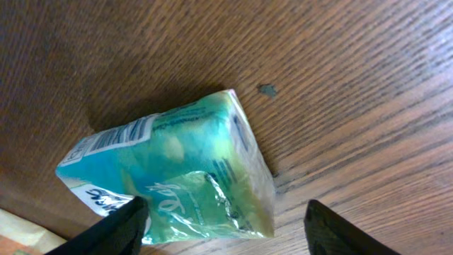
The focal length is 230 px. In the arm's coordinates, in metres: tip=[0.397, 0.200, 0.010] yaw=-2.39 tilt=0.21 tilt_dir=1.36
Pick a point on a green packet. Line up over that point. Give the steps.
Green packet: at (180, 159)
Where the gripper would land: (223, 211)
Offset right in the picture: about -0.013 m
Offset up in the picture: about 0.030 m
Picture right, in the arm's axes = (cos(yaw), sin(yaw)) = (cos(-2.39), sin(-2.39)) = (-0.731, -0.683)
Picture up, in the arm's axes = (-sin(yaw), cos(yaw)) = (0.683, -0.731)
Move = offset right * picture right + offset up * picture up = -0.013 * (-0.731, -0.683) + 0.030 * (0.683, -0.731) = (0.030, -0.013) m
Goal = tip + move = (0.397, 0.200) + (0.030, -0.013) = (0.427, 0.187) m
Length of the move = sqrt(0.030^2 + (-0.013)^2) = 0.033 m
Lined up before moving (within 0.02 m)? 0.033 >= 0.02, so no
